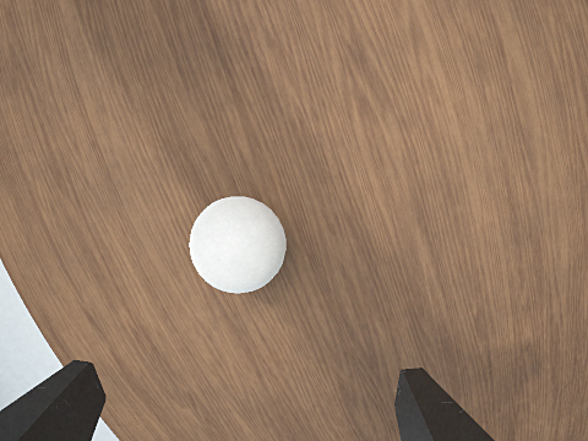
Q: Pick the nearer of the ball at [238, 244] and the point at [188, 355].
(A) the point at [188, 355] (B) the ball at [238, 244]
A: B
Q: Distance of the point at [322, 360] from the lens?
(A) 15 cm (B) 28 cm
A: B
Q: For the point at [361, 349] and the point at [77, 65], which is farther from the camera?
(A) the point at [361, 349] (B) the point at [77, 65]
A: A
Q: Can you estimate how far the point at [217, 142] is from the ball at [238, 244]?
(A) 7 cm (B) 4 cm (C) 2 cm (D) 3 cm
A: A
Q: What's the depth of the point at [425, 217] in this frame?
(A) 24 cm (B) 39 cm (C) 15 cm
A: A
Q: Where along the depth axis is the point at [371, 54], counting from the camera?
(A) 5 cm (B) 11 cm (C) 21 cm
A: C
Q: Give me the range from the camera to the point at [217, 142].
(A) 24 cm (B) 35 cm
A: A
